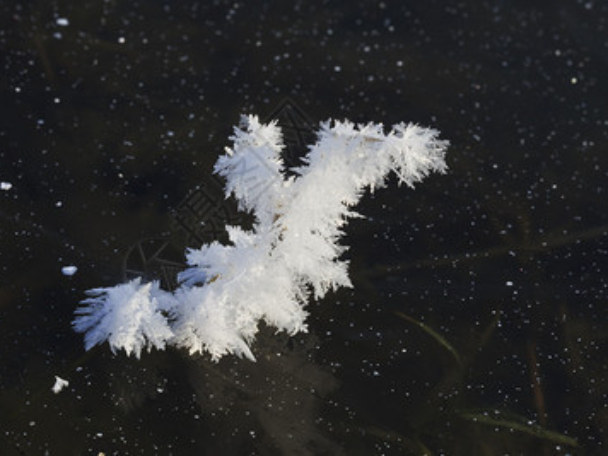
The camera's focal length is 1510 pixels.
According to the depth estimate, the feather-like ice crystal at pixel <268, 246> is 0.474 metres from the camera.
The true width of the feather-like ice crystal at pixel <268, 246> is 0.051 metres.
